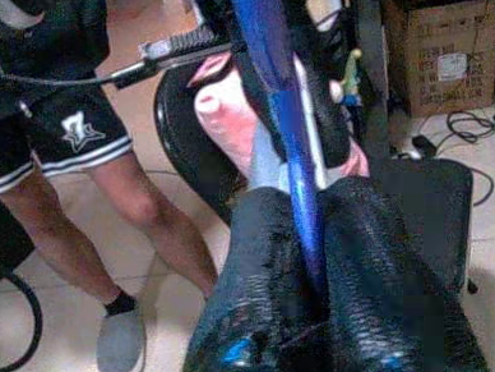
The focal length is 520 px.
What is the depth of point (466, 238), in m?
0.84
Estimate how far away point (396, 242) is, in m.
0.07
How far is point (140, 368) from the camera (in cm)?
113.7
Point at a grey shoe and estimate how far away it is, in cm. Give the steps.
Location: (121, 340)
Opposite edges: (97, 347), (144, 347)
Apparent span = 144 − 97 = 47 px
Actual span ≈ 10.4 cm
Distance from the camera = focal length × actual span ÷ apparent span = 520 × 10.4 ÷ 47 = 115.1 cm
